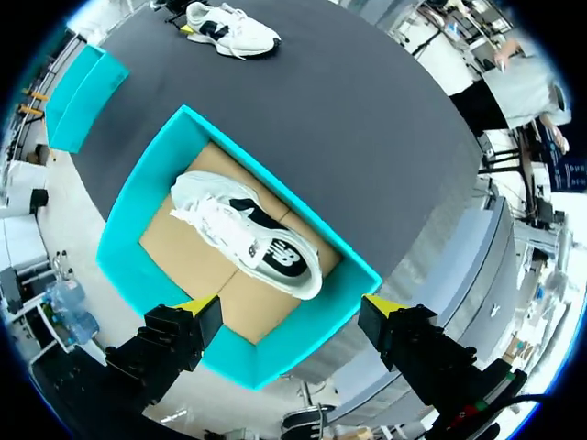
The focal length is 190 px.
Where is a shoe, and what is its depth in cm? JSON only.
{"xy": [223, 208], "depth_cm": 25.8}
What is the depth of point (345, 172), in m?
0.37
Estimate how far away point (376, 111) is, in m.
0.36
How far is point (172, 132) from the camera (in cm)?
21.5
